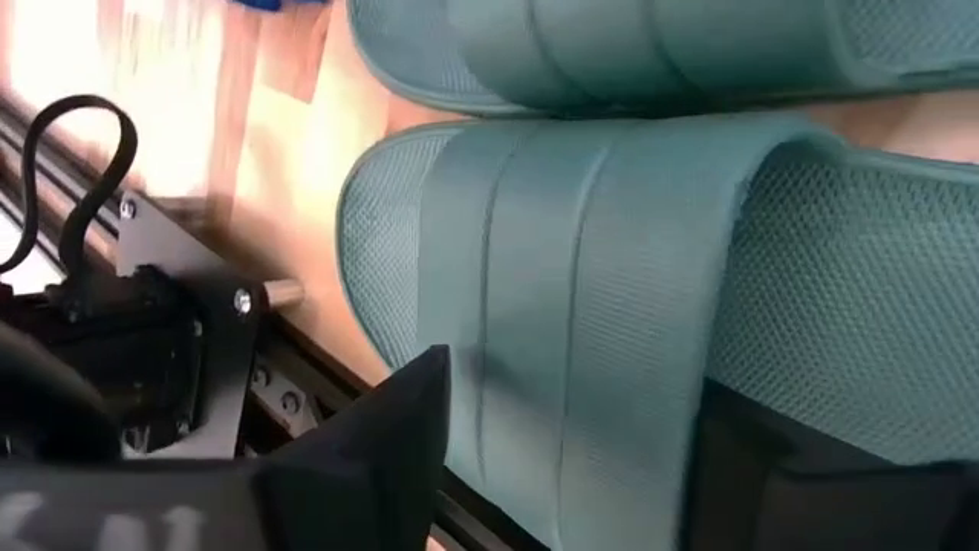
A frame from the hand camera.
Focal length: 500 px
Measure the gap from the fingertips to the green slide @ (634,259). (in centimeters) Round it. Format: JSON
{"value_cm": 4}

